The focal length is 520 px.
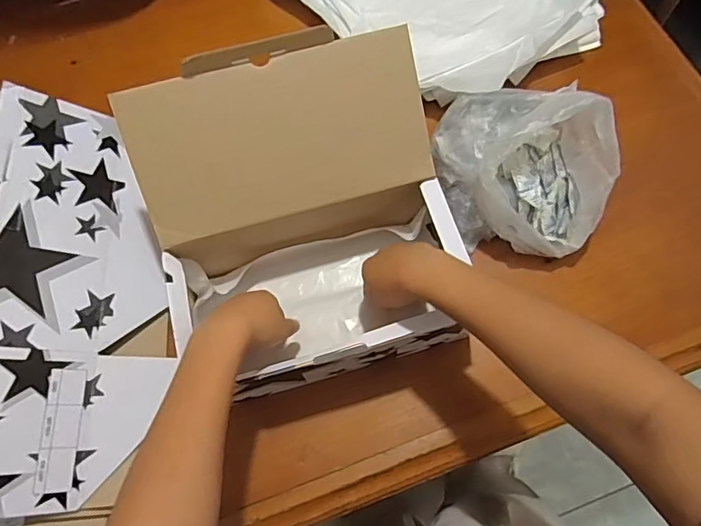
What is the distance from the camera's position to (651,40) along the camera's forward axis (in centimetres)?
68.3

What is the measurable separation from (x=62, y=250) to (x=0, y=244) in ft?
0.174

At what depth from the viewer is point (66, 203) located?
543 millimetres

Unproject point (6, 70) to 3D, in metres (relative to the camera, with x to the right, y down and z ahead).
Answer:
(-0.457, -0.255, 0.690)

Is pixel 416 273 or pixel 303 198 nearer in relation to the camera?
pixel 416 273

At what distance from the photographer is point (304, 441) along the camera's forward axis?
1.738 feet

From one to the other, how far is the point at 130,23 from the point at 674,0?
1014 mm

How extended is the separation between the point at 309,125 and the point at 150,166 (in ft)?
0.507

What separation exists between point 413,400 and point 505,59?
425 millimetres

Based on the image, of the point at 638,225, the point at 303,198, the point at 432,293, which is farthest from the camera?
the point at 638,225

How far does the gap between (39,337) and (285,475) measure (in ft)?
0.885

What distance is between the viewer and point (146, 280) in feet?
1.873

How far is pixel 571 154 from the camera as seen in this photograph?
0.564 metres

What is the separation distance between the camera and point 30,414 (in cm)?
47.2

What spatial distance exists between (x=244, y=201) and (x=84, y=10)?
47.3 cm

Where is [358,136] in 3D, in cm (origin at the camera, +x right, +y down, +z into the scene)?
(0.8, -12.6, 51.7)

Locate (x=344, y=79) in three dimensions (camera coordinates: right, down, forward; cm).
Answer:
(-0.5, -17.3, 49.1)

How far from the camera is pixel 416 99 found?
0.500 m

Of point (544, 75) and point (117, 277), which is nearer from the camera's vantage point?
point (117, 277)

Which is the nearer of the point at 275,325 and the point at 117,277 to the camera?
the point at 275,325

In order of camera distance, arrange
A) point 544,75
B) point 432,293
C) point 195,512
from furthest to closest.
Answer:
point 544,75, point 432,293, point 195,512

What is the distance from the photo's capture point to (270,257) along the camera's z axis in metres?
0.582

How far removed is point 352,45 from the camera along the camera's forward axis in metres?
0.477
